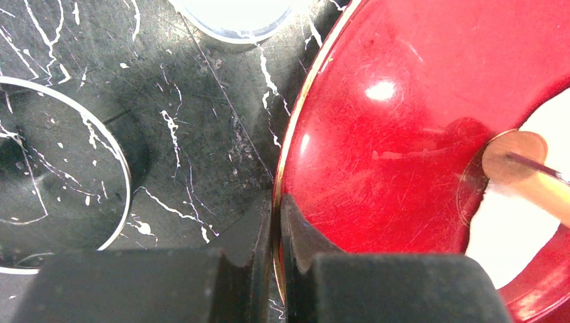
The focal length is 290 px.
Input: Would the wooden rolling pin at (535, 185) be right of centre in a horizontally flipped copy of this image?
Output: No.
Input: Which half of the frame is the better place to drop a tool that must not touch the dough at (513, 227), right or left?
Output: Left.
